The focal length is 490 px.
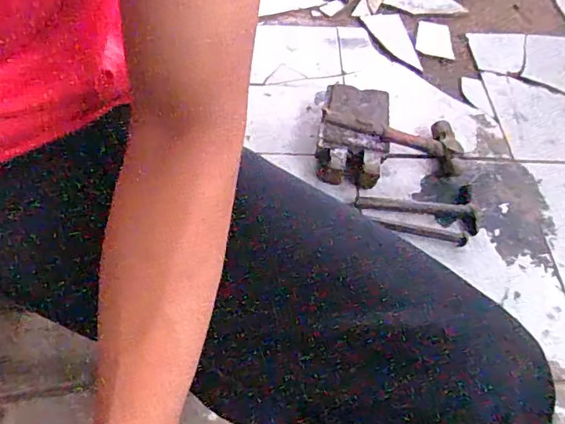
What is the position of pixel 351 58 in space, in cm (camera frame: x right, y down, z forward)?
(15.1, -34.0, 108.3)

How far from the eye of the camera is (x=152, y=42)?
0.25 meters

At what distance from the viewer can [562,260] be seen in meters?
0.80

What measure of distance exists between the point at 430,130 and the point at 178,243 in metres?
0.79

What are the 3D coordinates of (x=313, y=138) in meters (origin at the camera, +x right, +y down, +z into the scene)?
(0.059, -0.142, 0.945)

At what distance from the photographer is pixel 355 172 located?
33.04 inches

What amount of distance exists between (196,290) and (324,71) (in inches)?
33.99

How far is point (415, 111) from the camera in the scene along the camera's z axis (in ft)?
3.28

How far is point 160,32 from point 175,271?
5.06 inches

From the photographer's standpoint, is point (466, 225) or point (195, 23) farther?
point (466, 225)

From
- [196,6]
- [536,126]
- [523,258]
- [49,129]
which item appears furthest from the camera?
[536,126]

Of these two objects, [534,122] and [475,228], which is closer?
[475,228]

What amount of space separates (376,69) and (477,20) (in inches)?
12.54

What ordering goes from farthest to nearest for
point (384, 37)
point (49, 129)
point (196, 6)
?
point (384, 37) > point (49, 129) > point (196, 6)

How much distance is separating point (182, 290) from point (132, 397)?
0.212 feet

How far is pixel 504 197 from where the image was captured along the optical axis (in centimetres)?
89.5

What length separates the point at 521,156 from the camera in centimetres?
95.7

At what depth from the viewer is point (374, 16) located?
1165 mm

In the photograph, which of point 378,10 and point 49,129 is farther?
point 378,10

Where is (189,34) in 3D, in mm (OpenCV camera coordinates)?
(-48, -91, 248)

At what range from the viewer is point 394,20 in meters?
1.15

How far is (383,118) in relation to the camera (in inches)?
35.63

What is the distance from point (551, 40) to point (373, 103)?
0.54m
